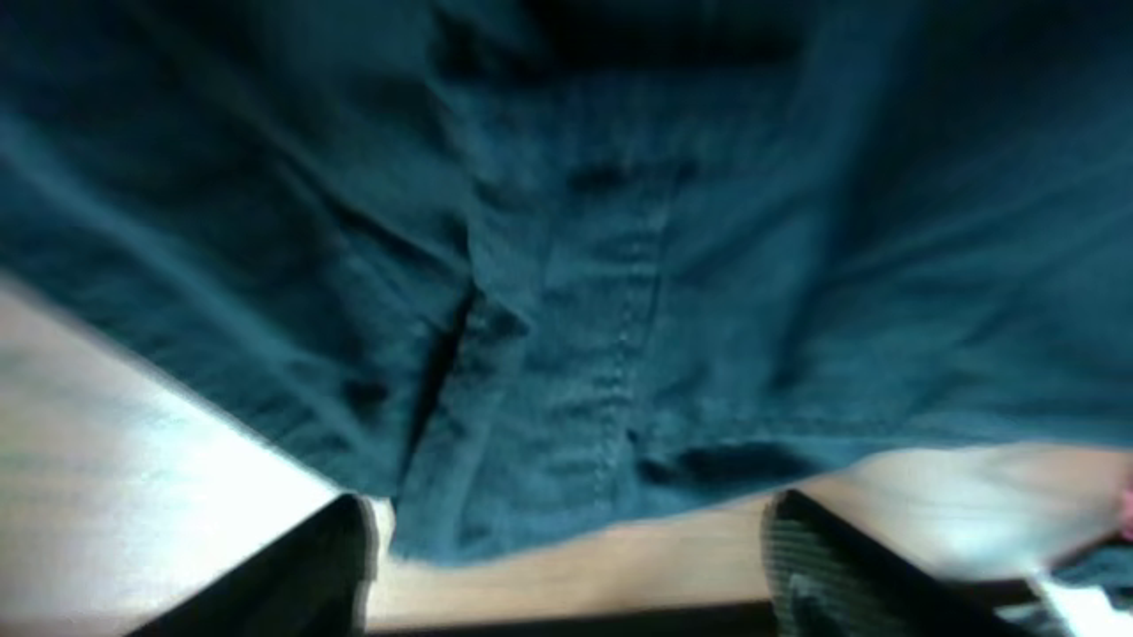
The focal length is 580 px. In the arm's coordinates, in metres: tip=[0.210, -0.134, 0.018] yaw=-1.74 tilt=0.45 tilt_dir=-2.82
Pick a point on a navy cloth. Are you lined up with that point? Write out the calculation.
Navy cloth: at (592, 262)
Spot straight below the gripper: (530, 369)
Error right in the image ≈ 0.013 m
Error up in the image ≈ 0.024 m
Image right, in the arm's axes = (cos(yaw), sin(yaw)) = (cos(-1.74), sin(-1.74)) = (-0.168, -0.986)
Image up, in the arm's axes = (-sin(yaw), cos(yaw)) = (0.986, -0.168)
Move = error right × image right + error up × image up = 0.013 × (-0.168, -0.986) + 0.024 × (0.986, -0.168) = (0.021, -0.017) m
New position = tip + move = (0.210, -0.134) + (0.021, -0.017) = (0.231, -0.151) m
Distance to move = √(0.021² + (-0.017)²) = 0.027 m
Lined up (within 0.02 m)? 0.027 ≥ 0.02, so no
